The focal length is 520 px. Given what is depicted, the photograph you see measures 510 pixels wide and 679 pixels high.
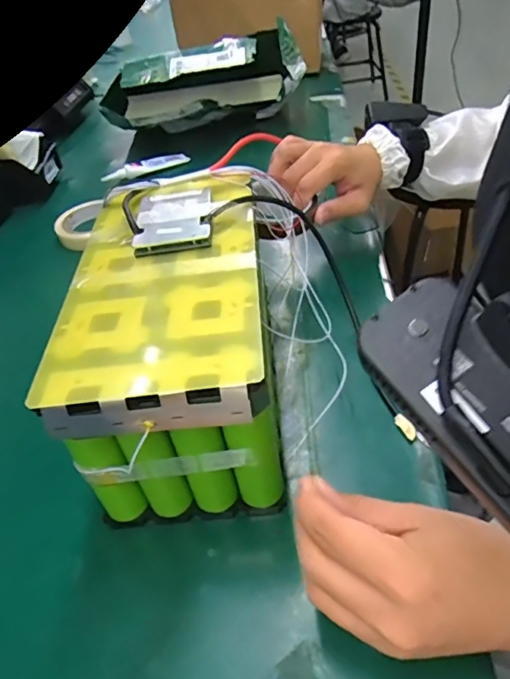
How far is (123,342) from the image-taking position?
0.33 metres

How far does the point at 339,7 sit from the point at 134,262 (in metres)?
2.21

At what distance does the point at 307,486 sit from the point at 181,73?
0.74 m

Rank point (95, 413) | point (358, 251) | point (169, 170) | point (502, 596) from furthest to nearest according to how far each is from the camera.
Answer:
point (169, 170)
point (358, 251)
point (95, 413)
point (502, 596)

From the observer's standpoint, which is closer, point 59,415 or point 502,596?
point 502,596

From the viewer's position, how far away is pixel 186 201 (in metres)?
0.43

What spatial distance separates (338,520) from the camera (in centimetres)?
26.8

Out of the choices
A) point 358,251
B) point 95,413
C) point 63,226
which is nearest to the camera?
point 95,413

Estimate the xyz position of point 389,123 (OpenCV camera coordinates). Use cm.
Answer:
(15.5, -24.8, 59.4)

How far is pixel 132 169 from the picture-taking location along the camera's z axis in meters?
0.81

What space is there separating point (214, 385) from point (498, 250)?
160 millimetres

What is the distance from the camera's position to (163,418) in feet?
0.97

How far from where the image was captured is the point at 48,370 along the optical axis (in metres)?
0.31

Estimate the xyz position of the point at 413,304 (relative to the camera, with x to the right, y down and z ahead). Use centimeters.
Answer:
(6.5, -1.5, 21.3)

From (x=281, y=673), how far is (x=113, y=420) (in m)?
0.18

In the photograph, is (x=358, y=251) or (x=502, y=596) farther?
(x=358, y=251)

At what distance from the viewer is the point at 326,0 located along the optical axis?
212.4cm

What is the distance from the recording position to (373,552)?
251mm

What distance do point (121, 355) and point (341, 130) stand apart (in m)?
0.69

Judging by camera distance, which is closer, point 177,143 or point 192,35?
point 177,143

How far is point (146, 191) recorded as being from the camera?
0.46 metres

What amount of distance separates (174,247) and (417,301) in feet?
0.75

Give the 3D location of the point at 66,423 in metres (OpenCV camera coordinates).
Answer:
(-0.108, 0.049, 0.296)
